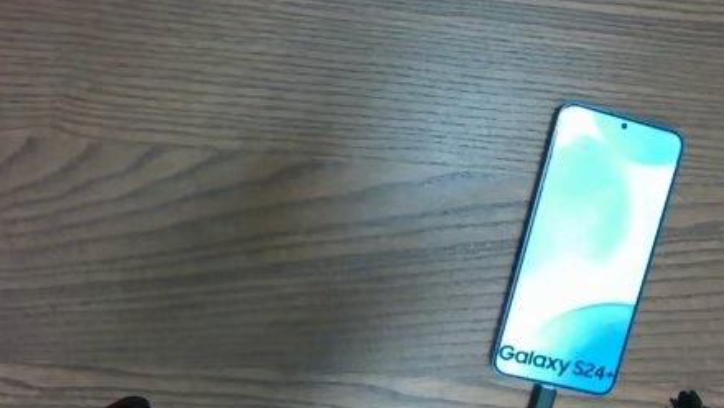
From the lens, the point at x=645, y=9 is about 291 mm away.
The distance between the lens and the point at x=32, y=20 is 296 mm.
The distance from the camera to the point at x=267, y=272 is 301 mm.
The image puts the point at x=682, y=125 at a depth of 294 mm.
The point at x=188, y=326 lies at roughly 303 mm from the camera.
In camera coordinates, the point at x=464, y=115 has a depth of 295 mm.
Seen from the camera, the point at x=491, y=315 lies at a depth of 301 mm.
